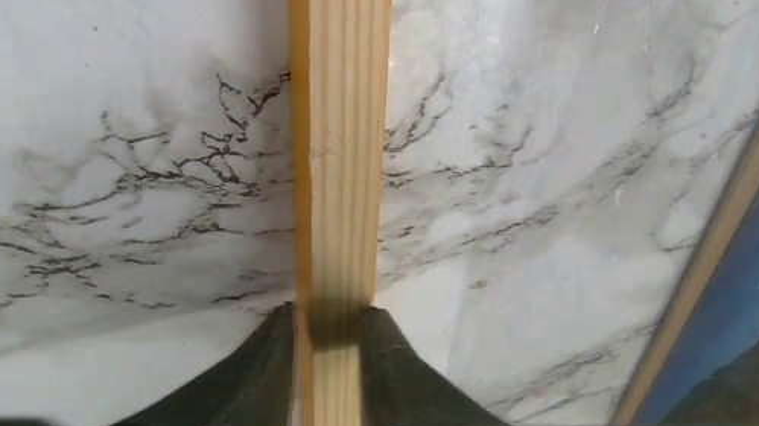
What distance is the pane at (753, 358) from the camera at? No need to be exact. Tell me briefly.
The estimated depth of the pane at (753, 358) from the camera is 26 centimetres.
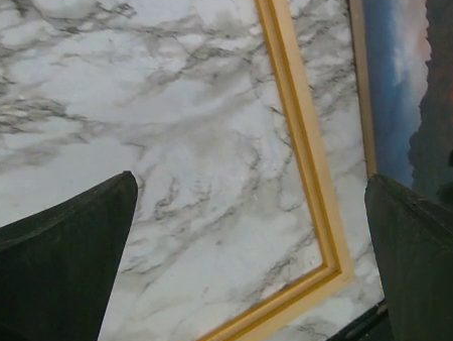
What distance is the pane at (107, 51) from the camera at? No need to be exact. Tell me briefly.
The estimated depth of the pane at (107, 51) from the camera is 29 centimetres.
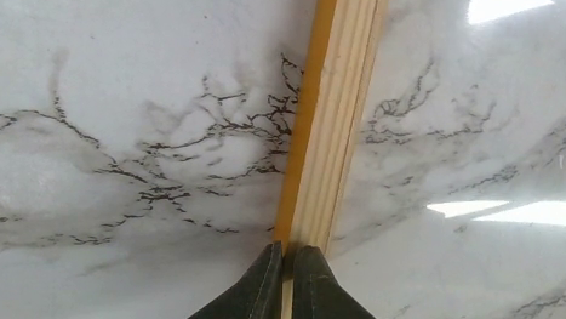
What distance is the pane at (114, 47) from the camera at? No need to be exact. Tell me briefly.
The estimated depth of the pane at (114, 47) from the camera is 13 centimetres.
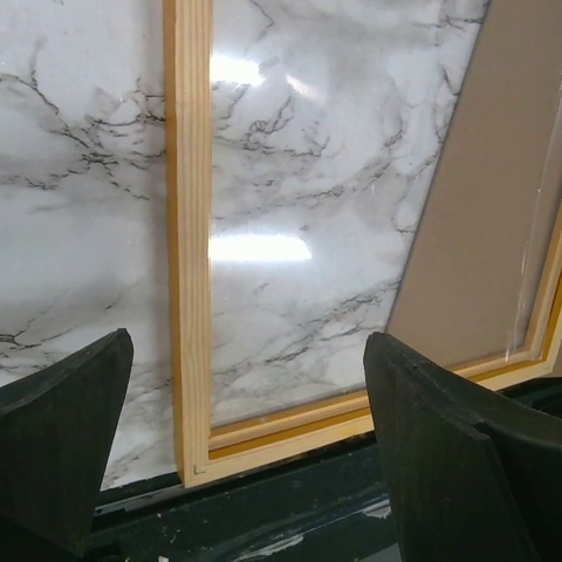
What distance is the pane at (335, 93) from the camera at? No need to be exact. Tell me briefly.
The estimated depth of the pane at (335, 93) from the camera is 24 centimetres.
